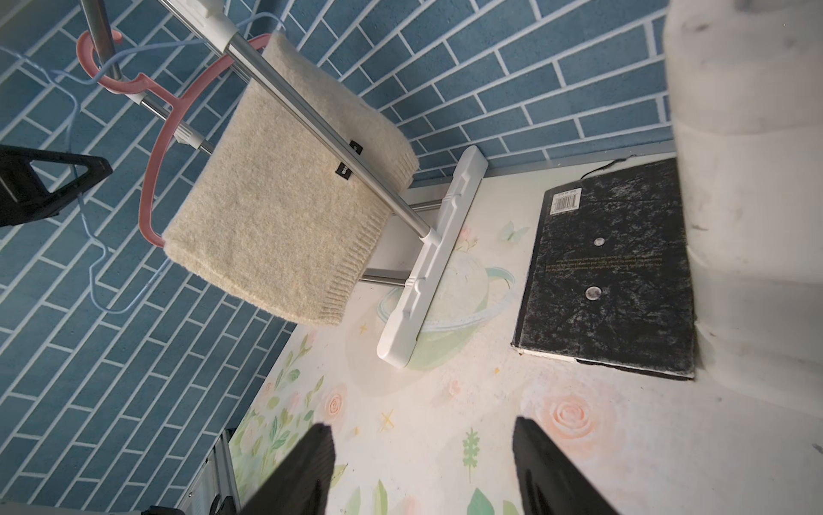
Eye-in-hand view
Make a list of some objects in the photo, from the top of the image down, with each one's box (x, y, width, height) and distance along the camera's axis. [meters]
- metal garment rack: [158, 0, 330, 368]; 0.485 m
- black book: [513, 159, 181, 220]; 0.293 m

